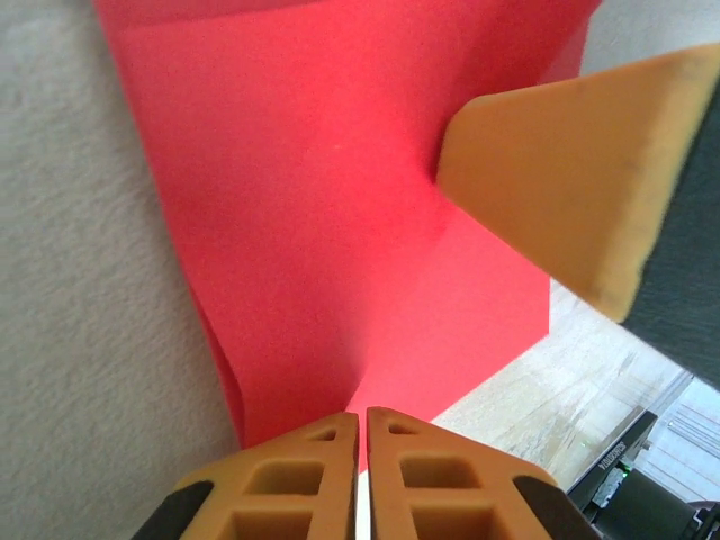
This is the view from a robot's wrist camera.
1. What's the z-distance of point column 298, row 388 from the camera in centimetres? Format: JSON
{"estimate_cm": 8.5}
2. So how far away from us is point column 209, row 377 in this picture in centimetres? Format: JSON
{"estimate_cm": 7.1}
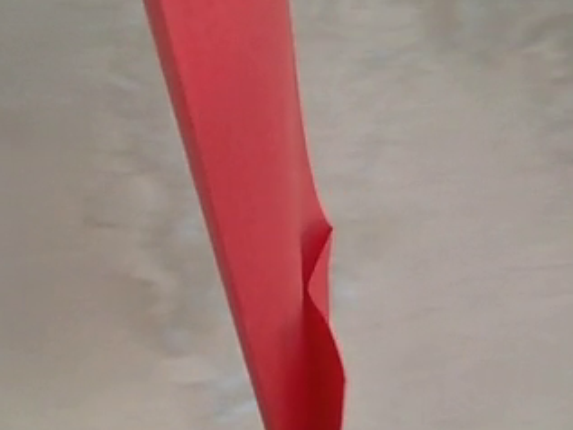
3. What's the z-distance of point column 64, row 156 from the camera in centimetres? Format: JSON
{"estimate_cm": 24.7}
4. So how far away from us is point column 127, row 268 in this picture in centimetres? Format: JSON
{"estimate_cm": 24.9}
